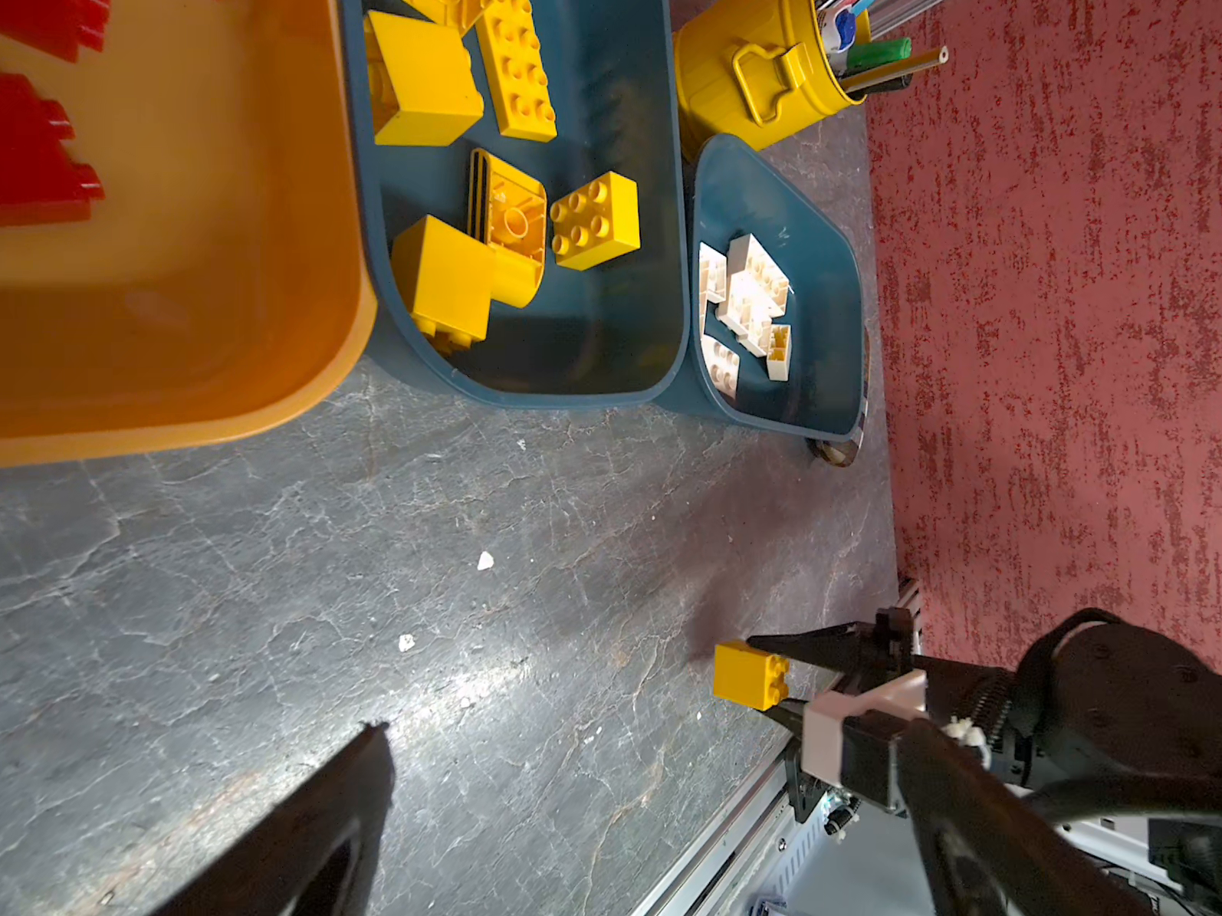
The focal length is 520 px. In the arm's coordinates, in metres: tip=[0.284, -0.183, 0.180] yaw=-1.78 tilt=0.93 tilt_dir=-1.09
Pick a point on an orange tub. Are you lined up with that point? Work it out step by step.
Orange tub: at (154, 327)
Going straight down, the gripper lands at: (336, 611)
Offset right in the picture ≈ -0.059 m
Offset up in the picture ≈ 0.097 m
Picture right, in the arm's axes = (cos(yaw), sin(yaw)) = (cos(-1.78), sin(-1.78)) = (-0.208, -0.978)
Picture up, in the arm's axes = (-sin(yaw), cos(yaw)) = (0.978, -0.208)
Move = offset right × picture right + offset up × picture up = -0.059 × (-0.208, -0.978) + 0.097 × (0.978, -0.208) = (0.107, 0.038) m
New position = tip + move = (0.284, -0.183) + (0.107, 0.038) = (0.391, -0.145) m
Distance to move = √(0.107² + 0.038²) = 0.114 m
Lined up (within 0.02 m)? 0.114 ≥ 0.02, so no
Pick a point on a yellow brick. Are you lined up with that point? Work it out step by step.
Yellow brick: at (593, 218)
Going straight down, the gripper lands at: (336, 611)
Offset right in the picture ≈ 0.099 m
Offset up in the picture ≈ 0.176 m
Picture right, in the arm's axes = (cos(yaw), sin(yaw)) = (cos(-1.78), sin(-1.78)) = (-0.208, -0.978)
Picture up, in the arm's axes = (-sin(yaw), cos(yaw)) = (0.978, -0.208)
Move = offset right × picture right + offset up × picture up = 0.099 × (-0.208, -0.978) + 0.176 × (0.978, -0.208) = (0.152, -0.133) m
New position = tip + move = (0.284, -0.183) + (0.152, -0.133) = (0.436, -0.316) m
Distance to move = √(0.152² + (-0.133)²) = 0.202 m
Lined up (within 0.02 m)? 0.202 ≥ 0.02, so no
